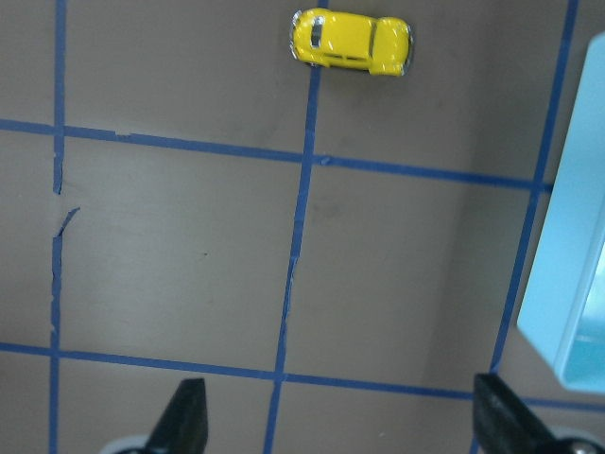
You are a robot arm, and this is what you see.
### Estimate depth: point 206,291.
18 inches.

### What's the 3D distance point 325,120 to point 166,101?
6 inches.

### I'd like to know which is nearer the camera: point 105,400 or point 578,54.
Point 578,54.

### Are the camera and point 166,101 separated by more than 40 inches?
No.

### Say the depth of point 1,150.
17 inches.

### Please report the distance between the lens and point 75,226.
18 inches.

### What's the depth to point 325,120?
17 inches.

